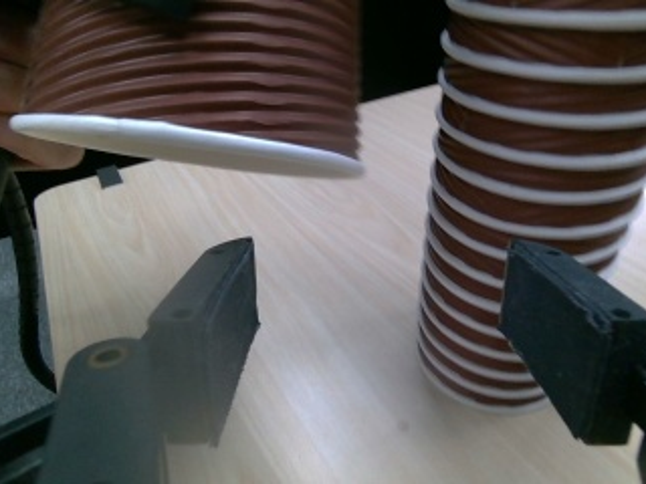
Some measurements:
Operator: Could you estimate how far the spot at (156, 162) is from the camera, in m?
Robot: That's 0.501 meters.
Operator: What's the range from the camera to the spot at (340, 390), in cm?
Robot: It's about 24.5 centimeters away.
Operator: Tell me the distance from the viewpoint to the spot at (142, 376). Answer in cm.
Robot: About 6.4 centimeters.
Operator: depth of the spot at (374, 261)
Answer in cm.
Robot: Its depth is about 33.5 centimeters.
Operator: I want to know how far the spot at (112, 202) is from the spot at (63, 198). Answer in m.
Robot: Approximately 0.056 meters.
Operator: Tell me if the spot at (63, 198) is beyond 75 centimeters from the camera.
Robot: No.
